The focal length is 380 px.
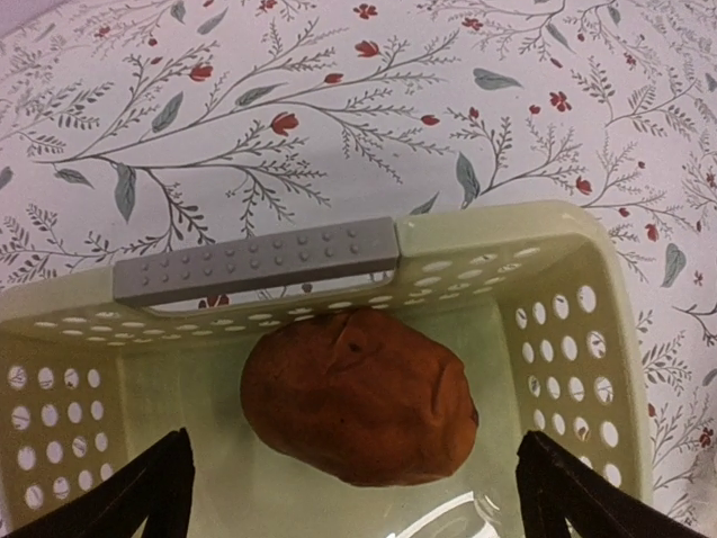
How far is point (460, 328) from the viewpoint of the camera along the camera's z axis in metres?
0.172

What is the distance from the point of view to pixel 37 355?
0.355 ft

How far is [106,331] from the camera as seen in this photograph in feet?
0.397

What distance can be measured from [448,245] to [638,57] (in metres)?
0.294

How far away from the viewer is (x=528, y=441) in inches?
3.53

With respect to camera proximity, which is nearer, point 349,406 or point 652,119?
point 349,406

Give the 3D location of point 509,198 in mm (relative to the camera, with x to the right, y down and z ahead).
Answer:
(79, -37, 189)

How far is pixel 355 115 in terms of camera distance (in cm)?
20.0

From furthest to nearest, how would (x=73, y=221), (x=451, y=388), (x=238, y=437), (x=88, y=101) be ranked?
(x=88, y=101)
(x=73, y=221)
(x=238, y=437)
(x=451, y=388)

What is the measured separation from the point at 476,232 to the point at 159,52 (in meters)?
0.251

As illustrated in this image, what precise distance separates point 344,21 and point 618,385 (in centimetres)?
25.0

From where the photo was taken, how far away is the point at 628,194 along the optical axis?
192 millimetres

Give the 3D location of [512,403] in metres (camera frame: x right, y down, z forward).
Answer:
(0.072, 0.063, 0.163)

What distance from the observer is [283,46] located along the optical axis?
0.213m

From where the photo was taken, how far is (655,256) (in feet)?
0.603

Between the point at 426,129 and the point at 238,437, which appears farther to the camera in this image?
the point at 426,129

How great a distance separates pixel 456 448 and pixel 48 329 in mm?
147

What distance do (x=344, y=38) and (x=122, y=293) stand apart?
0.671ft

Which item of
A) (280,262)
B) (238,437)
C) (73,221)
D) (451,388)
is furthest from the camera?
(73,221)

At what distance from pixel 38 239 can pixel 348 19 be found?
0.246 metres

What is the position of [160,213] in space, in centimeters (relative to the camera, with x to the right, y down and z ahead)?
(-10.6, -3.0, 18.6)

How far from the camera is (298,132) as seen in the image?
0.647 ft

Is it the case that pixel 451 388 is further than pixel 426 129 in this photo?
No
